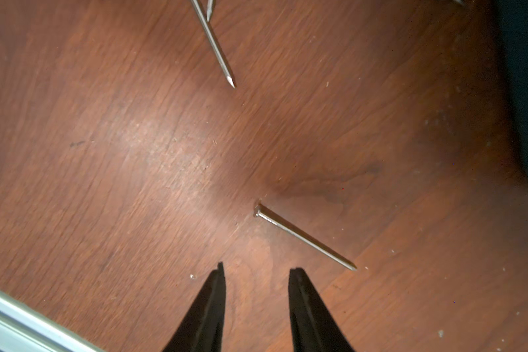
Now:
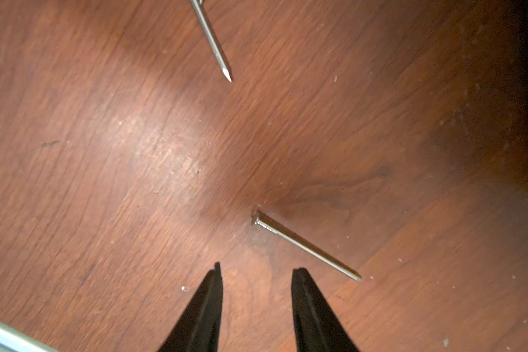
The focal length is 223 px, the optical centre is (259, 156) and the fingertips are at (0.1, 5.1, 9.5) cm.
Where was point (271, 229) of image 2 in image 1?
[272, 221]
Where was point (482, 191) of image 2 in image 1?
[467, 187]
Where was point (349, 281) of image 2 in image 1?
[345, 271]
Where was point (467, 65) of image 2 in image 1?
[447, 70]
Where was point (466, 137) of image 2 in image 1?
[450, 136]
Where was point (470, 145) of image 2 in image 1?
[453, 143]
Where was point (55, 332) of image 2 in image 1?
[76, 316]
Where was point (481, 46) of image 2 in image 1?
[459, 53]
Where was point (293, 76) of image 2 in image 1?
[289, 82]
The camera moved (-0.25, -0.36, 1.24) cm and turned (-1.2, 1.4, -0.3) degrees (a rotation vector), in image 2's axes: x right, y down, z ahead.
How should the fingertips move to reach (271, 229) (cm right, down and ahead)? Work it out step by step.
Match in image 1: (272, 221)
Lens distortion: small
With the camera's turn undone = (272, 221) rotated by (1.2, -1.4, 0.3) degrees = (266, 216)
Disparity in y = 216 - 229 = -13 px
Pixels from centre = 216 - 156 = 60 px
Depth = (focal length * move down - pixels from centre * move ahead) / disparity = (223 * (-0.36) - 60 * 1.24) / (-13) = (-80.28 - 74.4) / (-13) = -154.68 / (-13) = 11.9 cm
Right of the camera ≈ 0.6 cm
Down from the camera ≈ 3.6 cm
From the fingertips = (right, down, depth) - fingertips = (0.6, 3.6, 11.9) - (0.1, 5.1, 9.5) = (0.5, -1.5, 2.4) cm
If I closed now, would that point be between the fingertips? no
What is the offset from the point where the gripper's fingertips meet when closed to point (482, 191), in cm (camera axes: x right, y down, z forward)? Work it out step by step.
Match in image 1: (467, 187)
Lens distortion: small
With the camera's turn undone = (467, 187) rotated by (1.2, -1.4, 0.3) degrees = (456, 183)
Disparity in x = 456 - 482 = -26 px
Pixels from centre = 456 - 259 = 197 px
Depth = (focal length * move right - pixels from centre * move ahead) / disparity = (223 * (-0.25) - 197 * 1.24) / (-26) = (-55.75 - 244.28) / (-26) = -300.03 / (-26) = 11.5 cm
Right of the camera = (x - centre x) * depth / focal length = (482 - 259) * 11.5 / 223 = 11.5 cm
Down from the camera = (y - centre y) * depth / focal length = (191 - 156) * 11.5 / 223 = 1.8 cm
From the fingertips = (right, down, depth) - fingertips = (11.5, 1.8, 11.5) - (0.1, 5.1, 9.5) = (11.4, -3.3, 2.0) cm
If I closed now, would that point be between the fingertips? no
